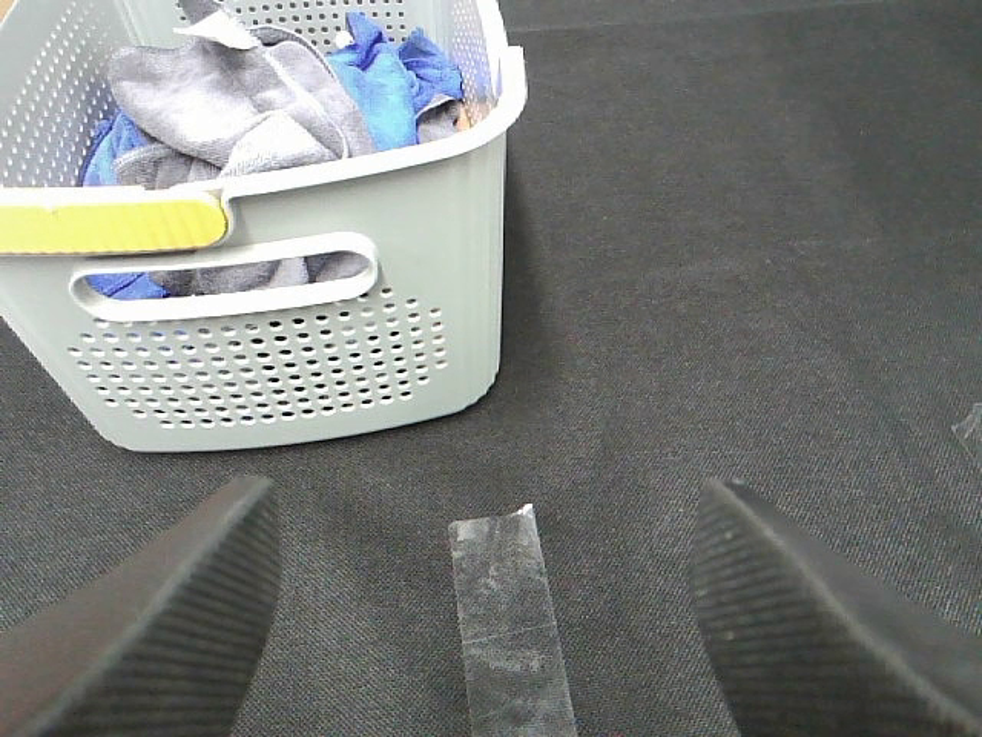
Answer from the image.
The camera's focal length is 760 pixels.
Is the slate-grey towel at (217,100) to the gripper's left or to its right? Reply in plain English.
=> To center on the slate-grey towel at (217,100), the arm must translate left.
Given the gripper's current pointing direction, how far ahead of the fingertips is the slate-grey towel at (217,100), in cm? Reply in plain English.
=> In the pointing direction, the distance still to close between the jaws and the slate-grey towel at (217,100) is 36.3 cm.
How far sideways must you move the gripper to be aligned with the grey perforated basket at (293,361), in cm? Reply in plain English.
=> Centering the tool tip on the grey perforated basket at (293,361) calls for a sideways translation of 8.9 cm to the left.
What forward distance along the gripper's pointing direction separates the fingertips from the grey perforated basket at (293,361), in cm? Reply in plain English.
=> Along the gripper's pointing direction, the grey perforated basket at (293,361) lies ahead of the fingertips by 23.2 cm.
